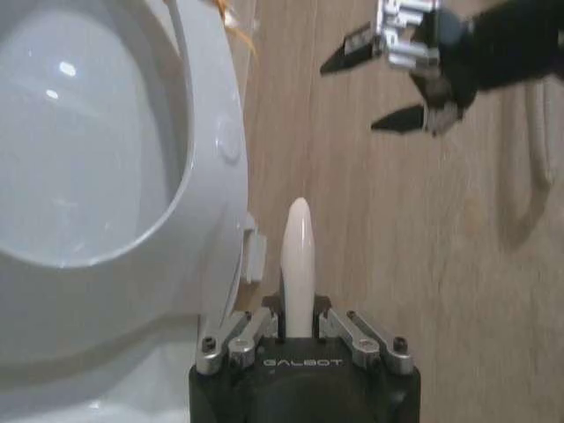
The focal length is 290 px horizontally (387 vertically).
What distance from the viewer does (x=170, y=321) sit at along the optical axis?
338 mm

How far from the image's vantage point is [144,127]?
37.5cm

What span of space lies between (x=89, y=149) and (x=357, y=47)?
301mm

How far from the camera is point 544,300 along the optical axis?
411 millimetres

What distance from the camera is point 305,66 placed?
2.537 ft

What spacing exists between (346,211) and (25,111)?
523mm

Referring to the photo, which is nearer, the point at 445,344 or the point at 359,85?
the point at 445,344

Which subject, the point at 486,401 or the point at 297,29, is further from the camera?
the point at 297,29

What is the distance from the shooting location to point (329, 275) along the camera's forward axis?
2.039 ft

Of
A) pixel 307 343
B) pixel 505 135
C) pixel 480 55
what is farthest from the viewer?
pixel 505 135

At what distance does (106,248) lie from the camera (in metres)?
0.326

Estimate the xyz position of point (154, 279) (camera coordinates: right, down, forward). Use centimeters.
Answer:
(-13.4, 4.9, 29.5)

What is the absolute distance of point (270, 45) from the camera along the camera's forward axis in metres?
0.877

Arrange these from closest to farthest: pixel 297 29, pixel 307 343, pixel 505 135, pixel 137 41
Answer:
pixel 307 343
pixel 137 41
pixel 505 135
pixel 297 29

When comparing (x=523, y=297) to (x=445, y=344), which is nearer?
(x=523, y=297)

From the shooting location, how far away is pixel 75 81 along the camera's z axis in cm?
32.3

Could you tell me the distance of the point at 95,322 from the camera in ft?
0.878

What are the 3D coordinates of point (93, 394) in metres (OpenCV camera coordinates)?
(-0.195, 0.136, 0.291)

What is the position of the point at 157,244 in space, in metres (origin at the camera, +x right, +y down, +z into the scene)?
(-0.127, 0.021, 0.285)

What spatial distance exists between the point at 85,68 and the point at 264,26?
26.80 inches

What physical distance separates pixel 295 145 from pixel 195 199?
0.465 metres

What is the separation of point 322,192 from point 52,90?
498 mm
